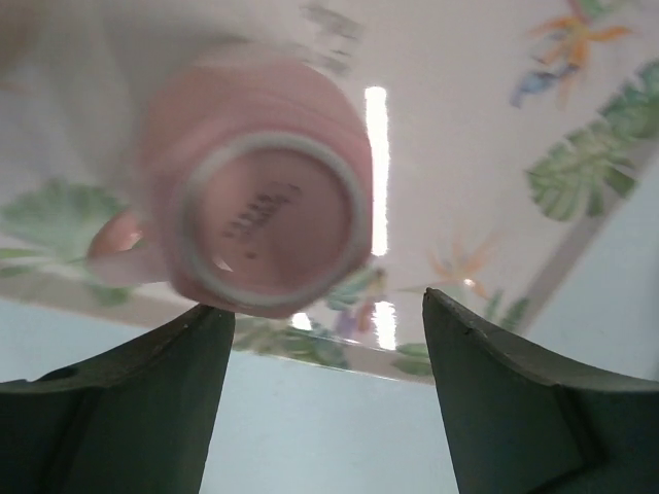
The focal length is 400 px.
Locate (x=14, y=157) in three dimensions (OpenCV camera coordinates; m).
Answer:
(-0.139, -0.040, 0.174)

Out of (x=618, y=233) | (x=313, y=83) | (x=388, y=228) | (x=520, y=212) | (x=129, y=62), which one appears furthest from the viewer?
(x=618, y=233)

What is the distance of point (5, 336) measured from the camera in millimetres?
211

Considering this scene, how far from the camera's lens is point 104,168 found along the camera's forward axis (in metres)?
0.185

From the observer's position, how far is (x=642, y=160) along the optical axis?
0.275 metres

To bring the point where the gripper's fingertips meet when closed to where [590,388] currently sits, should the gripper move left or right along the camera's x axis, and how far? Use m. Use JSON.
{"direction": "right", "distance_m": 0.038}

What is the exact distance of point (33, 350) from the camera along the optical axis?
0.219 m

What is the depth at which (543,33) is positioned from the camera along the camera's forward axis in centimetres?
21.7

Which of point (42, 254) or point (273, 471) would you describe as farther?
point (273, 471)

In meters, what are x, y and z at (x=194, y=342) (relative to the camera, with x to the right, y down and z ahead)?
(-0.037, 0.024, 0.106)

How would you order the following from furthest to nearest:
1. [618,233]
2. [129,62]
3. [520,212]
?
[618,233], [520,212], [129,62]

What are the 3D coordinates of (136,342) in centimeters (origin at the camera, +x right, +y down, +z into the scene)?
(-4.6, 2.2, 9.4)

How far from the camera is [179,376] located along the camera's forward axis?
9.7 cm

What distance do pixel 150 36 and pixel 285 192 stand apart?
0.361ft

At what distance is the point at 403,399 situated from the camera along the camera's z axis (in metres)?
0.332

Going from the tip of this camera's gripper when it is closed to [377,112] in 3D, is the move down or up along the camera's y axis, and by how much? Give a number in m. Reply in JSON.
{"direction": "up", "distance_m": 0.089}

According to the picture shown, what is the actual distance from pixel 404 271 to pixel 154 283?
0.495ft

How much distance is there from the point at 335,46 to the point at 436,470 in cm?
39.2

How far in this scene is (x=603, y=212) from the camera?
286 mm

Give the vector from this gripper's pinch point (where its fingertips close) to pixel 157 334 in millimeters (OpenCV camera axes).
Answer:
(-42, 4, -49)

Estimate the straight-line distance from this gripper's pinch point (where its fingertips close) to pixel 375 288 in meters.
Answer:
0.119

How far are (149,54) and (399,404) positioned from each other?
299mm

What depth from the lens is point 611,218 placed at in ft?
1.008

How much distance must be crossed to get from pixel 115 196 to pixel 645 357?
0.506m

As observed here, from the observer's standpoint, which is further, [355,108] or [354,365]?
[354,365]

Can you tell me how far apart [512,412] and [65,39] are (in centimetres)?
20.1

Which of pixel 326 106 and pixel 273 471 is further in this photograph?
pixel 273 471
